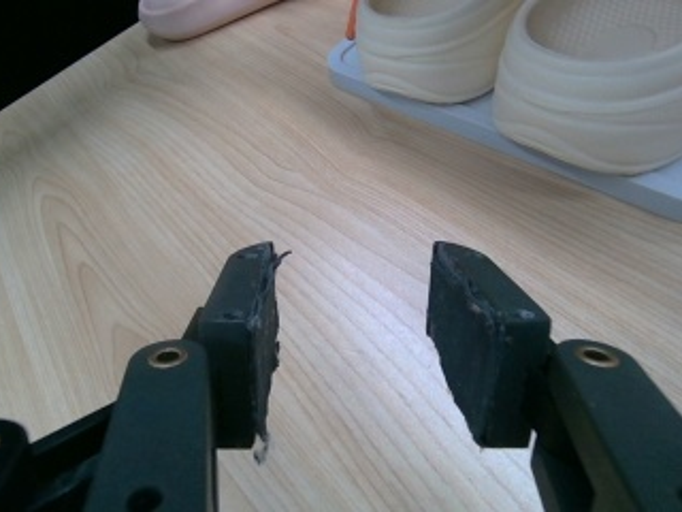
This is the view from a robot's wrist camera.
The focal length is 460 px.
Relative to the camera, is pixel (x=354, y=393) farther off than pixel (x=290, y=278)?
No
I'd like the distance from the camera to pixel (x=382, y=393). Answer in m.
0.184 m
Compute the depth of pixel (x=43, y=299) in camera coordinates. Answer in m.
0.258 m
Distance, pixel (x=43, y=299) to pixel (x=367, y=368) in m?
0.197 m
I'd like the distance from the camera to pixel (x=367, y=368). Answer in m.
0.191 m
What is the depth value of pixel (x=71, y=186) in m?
0.316 m
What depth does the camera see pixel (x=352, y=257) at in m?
0.225 m
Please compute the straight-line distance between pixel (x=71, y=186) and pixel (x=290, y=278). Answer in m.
0.198 m
